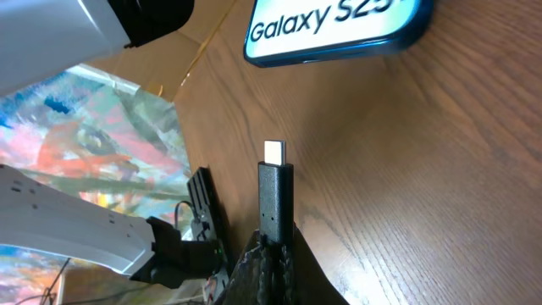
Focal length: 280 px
Operator: Which is the closer of the two, the spot at pixel [467, 201] or the spot at pixel [40, 135]?
Robot: spot at pixel [467, 201]
Operator: Distance of the spot at pixel [433, 275] from the lens? [centimeters] Roughly is fine.
Robot: 27
Operator: Work out how far the spot at pixel [471, 116] is from the camera's viewpoint. [centimeters] Roughly is fine.
Robot: 28
Operator: closest to cam between the spot at pixel [30, 136] and the spot at pixel [504, 217]?
Robot: spot at pixel [504, 217]
Operator: What's the camera depth reading for the spot at pixel [113, 45]? [centimeters] Roughly is fine.
Robot: 21
Operator: Checking: how far is the spot at pixel [40, 135] from the spot at pixel [113, 45]? [centimeters] Roughly is fine.
Robot: 84
